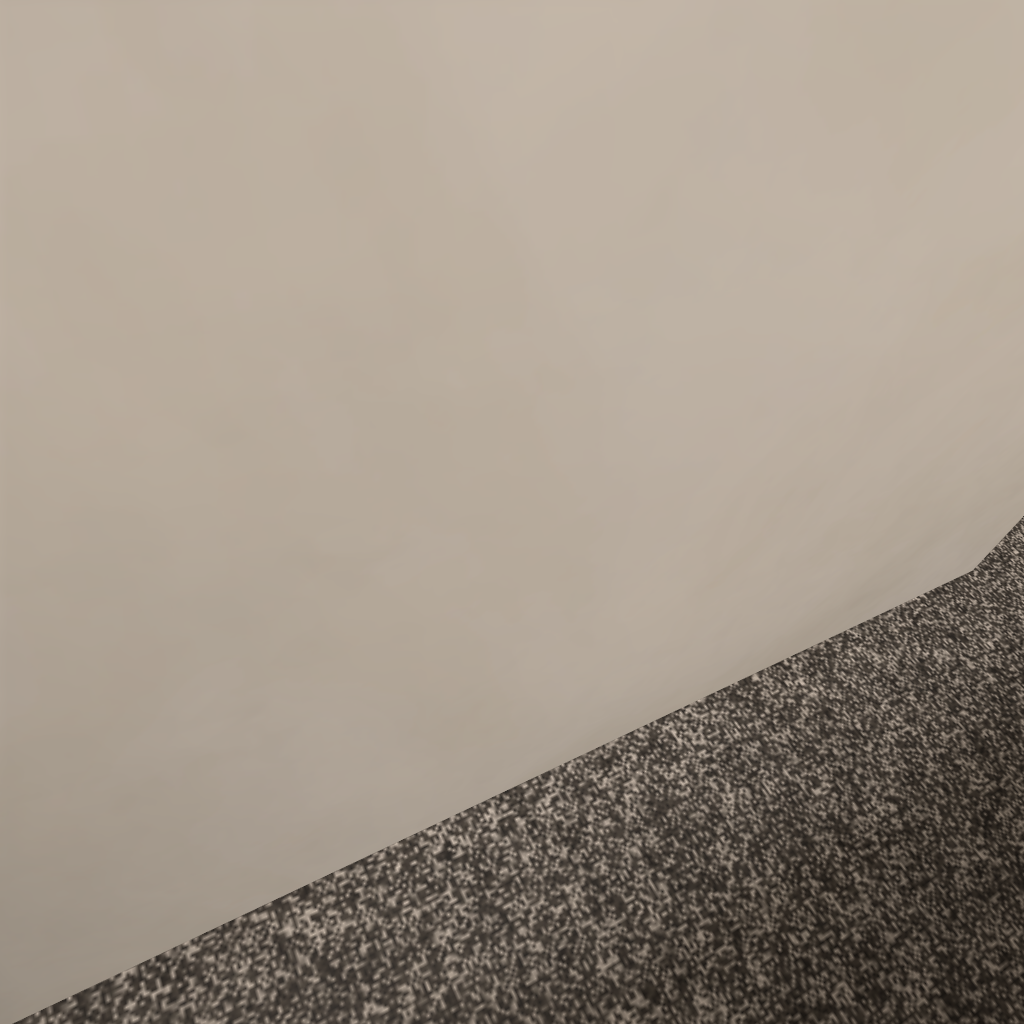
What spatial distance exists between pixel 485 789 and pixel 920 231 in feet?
1.477

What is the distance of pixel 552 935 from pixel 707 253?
47.34 inches

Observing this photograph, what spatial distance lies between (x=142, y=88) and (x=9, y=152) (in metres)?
0.029

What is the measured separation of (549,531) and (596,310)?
4.75 inches

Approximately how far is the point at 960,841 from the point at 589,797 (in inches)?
26.63

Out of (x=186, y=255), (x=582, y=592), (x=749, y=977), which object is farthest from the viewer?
(x=749, y=977)

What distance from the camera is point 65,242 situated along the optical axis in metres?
0.176

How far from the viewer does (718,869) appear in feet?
4.388

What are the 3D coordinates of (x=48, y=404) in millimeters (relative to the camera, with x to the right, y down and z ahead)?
(-116, -27, 202)

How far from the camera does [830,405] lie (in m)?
0.413

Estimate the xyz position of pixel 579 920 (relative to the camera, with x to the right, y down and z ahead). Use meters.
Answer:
(0.105, 0.635, 1.251)

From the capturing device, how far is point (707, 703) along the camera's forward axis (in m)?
1.548

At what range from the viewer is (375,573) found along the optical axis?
324 mm

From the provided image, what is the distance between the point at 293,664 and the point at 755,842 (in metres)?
1.258

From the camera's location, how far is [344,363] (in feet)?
0.782

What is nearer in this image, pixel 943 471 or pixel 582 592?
pixel 582 592

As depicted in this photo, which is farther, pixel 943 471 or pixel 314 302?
pixel 943 471

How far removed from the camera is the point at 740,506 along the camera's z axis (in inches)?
17.67

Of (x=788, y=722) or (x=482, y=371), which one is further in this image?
(x=788, y=722)

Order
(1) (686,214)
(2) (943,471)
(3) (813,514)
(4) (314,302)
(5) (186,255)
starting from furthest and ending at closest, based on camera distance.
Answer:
(2) (943,471) > (3) (813,514) > (1) (686,214) > (4) (314,302) > (5) (186,255)

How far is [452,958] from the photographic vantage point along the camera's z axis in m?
1.189

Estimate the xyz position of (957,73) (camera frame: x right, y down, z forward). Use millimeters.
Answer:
(154, -151, 278)

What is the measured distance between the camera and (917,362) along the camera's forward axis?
426 millimetres
